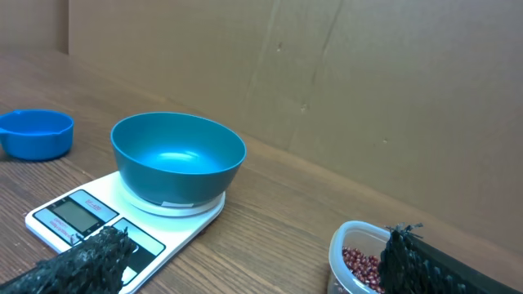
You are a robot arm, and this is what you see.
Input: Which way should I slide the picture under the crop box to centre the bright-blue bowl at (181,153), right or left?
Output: right
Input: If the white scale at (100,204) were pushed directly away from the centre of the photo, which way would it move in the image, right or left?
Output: left
